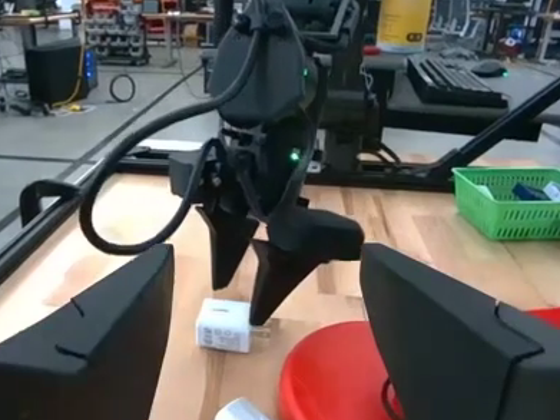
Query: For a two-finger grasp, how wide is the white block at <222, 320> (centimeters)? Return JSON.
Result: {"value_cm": 4.2}
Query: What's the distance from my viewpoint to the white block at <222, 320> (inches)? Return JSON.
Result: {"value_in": 14.7}
